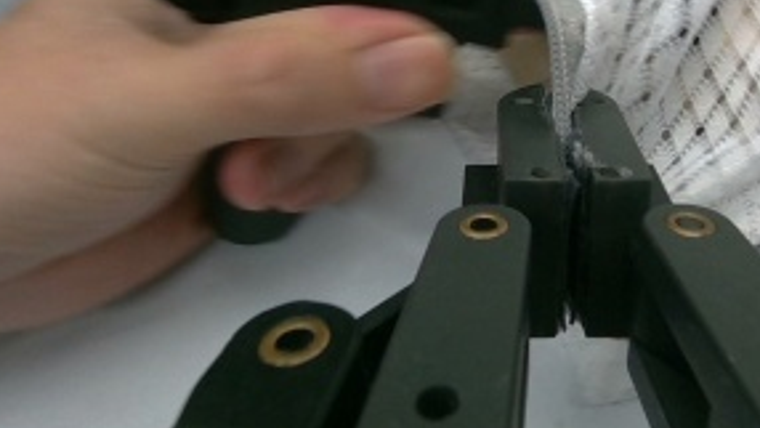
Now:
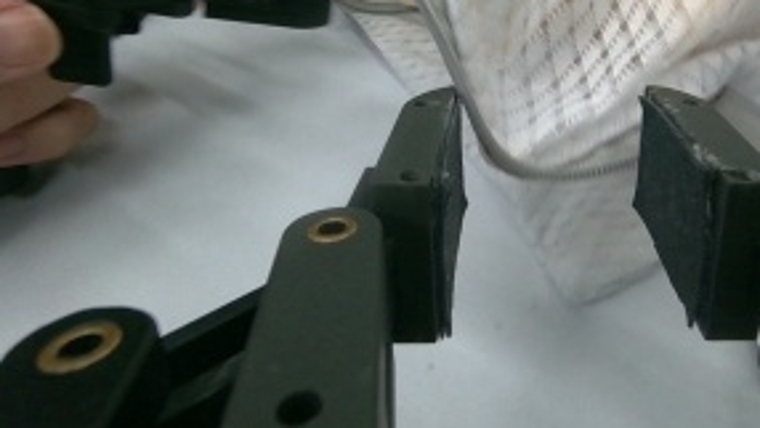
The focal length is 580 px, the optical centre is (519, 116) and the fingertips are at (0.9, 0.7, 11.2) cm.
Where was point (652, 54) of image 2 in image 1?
out of view
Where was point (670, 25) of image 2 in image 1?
out of view
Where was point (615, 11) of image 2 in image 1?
[709, 81]
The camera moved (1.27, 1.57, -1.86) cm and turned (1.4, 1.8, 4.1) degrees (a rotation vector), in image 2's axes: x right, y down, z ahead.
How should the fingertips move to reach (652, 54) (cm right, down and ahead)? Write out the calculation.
Same point in image 1: out of view, so can't triangulate
Estimated depth ≈ 12.2 cm
Right of the camera = (x - centre x) * depth / focal length = (652 - 519) * 12.2 / 580 = 2.8 cm
Down from the camera = (y - centre y) * depth / focal length = (54 - 116) * 12.2 / 580 = -1.3 cm
From the fingertips = (right, down, depth) - fingertips = (2.8, -1.3, 12.2) - (0.9, 0.7, 11.2) = (1.9, -2.0, 1.0) cm
Between the fingers? no
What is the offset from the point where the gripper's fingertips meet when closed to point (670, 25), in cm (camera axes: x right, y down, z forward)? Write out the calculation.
Same point in image 1: out of view, so can't triangulate
Estimated depth ≈ 12.4 cm
Right of the camera = (x - centre x) * depth / focal length = (670 - 519) * 12.4 / 580 = 3.2 cm
Down from the camera = (y - centre y) * depth / focal length = (25 - 116) * 12.4 / 580 = -1.9 cm
From the fingertips = (right, down, depth) - fingertips = (3.2, -1.9, 12.4) - (0.9, 0.7, 11.2) = (2.3, -2.6, 1.2) cm
Between the fingers? no
